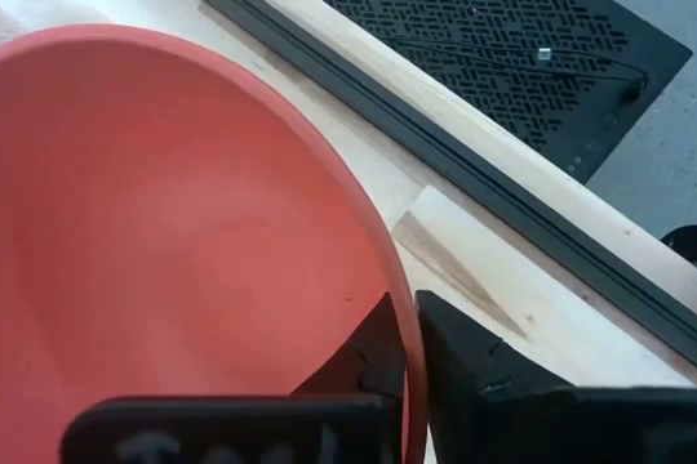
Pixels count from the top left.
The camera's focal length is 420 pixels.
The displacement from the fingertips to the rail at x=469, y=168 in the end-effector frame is 49 mm right, 7 mm up and 142 mm forward.
